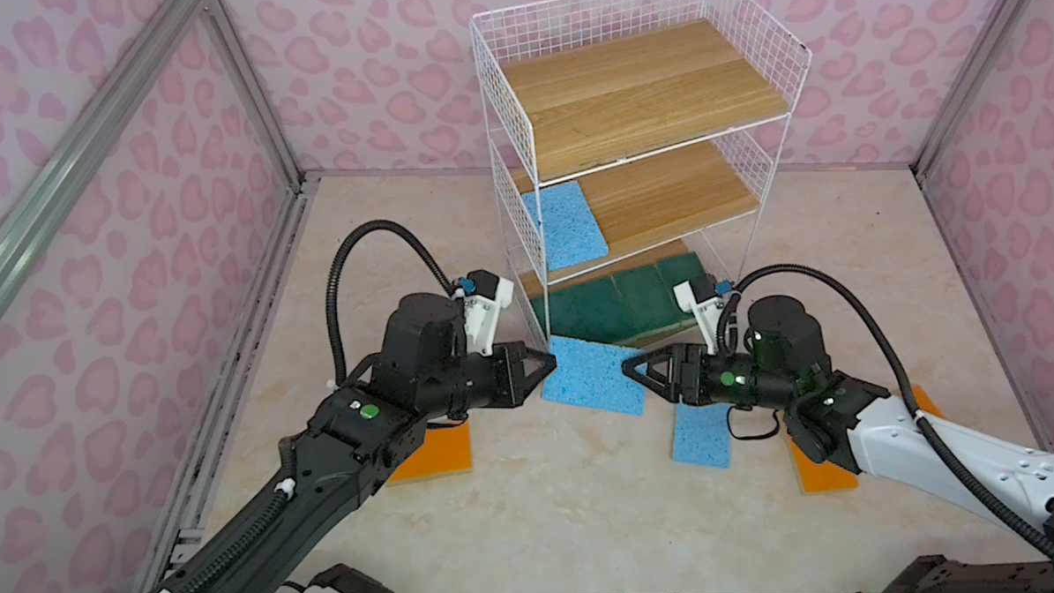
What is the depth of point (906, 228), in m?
1.150
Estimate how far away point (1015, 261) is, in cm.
103.2
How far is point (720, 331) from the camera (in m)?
0.715
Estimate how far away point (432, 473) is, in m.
0.870
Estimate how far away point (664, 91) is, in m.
0.738
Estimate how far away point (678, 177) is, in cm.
86.8
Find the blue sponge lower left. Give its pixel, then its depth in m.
(571, 231), 0.804 m
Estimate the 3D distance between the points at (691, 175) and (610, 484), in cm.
42.1
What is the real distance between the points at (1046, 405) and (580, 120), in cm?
82.3
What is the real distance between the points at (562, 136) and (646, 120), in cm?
9.3
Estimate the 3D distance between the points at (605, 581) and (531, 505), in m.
0.129
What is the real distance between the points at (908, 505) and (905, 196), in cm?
57.9
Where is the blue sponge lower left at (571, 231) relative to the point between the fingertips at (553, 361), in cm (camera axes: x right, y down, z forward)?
2.2, -15.2, 3.0
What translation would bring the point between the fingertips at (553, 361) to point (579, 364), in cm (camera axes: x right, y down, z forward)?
3.1, 0.5, 0.2
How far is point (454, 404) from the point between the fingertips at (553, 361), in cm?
15.2
